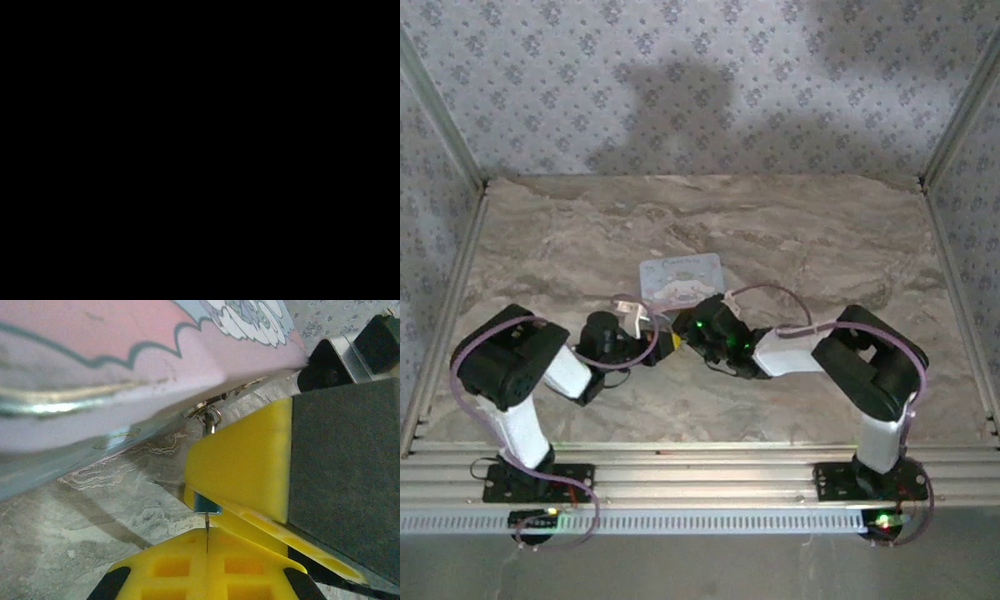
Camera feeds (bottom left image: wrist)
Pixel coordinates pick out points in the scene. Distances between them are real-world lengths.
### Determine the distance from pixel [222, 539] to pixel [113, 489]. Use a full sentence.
The real-world distance between pixel [222, 539] and pixel [113, 489] is approximately 0.053 m.

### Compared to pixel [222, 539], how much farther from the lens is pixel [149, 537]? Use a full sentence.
Pixel [149, 537] sits deeper in the scene than pixel [222, 539], by 0.029 m.

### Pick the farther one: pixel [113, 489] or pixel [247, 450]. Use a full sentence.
Depth comparison of pixel [113, 489] and pixel [247, 450]: the farther is pixel [113, 489].

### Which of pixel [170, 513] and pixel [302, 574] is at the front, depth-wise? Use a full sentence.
From the camera's viewpoint, the closer of pixel [170, 513] and pixel [302, 574] is pixel [302, 574].

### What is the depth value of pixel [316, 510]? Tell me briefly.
The range from the camera to pixel [316, 510] is 0.057 m.

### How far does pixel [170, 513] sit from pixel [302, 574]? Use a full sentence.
Taking depth into account, pixel [302, 574] and pixel [170, 513] are 0.075 m apart.

